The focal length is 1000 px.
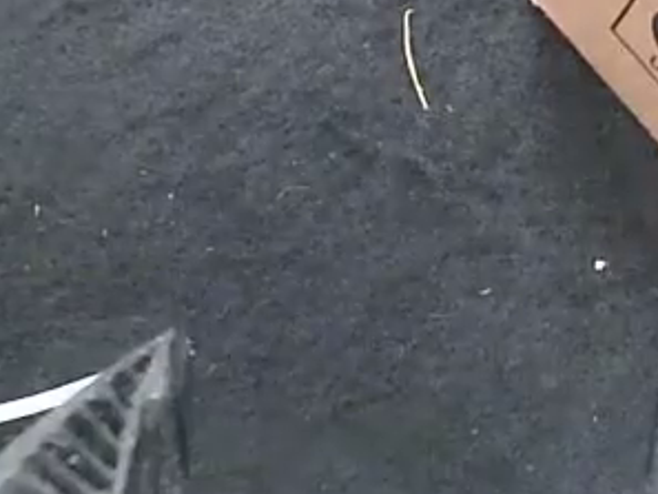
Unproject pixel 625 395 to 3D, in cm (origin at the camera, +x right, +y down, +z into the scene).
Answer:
(5.3, 2.6, 18.2)

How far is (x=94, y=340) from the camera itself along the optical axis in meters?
0.185

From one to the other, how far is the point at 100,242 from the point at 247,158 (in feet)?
0.105

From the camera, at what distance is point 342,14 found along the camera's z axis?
0.201 meters

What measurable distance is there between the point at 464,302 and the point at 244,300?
4.1 centimetres

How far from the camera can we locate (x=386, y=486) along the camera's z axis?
0.585 feet

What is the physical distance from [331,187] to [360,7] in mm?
38

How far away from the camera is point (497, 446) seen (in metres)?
0.180

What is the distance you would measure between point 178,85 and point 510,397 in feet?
0.285

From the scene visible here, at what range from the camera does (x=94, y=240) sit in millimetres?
189

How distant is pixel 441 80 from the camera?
7.76 inches

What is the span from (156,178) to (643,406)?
9.9 cm

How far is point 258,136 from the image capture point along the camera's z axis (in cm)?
19.4

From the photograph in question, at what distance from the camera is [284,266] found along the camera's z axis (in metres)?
0.188

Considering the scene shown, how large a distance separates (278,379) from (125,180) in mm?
48

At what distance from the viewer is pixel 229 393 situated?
182 mm

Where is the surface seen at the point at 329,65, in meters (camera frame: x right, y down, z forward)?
(0.000, -0.036, 0.198)

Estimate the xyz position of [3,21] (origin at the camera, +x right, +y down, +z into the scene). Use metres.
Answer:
(-0.065, -0.045, 0.200)
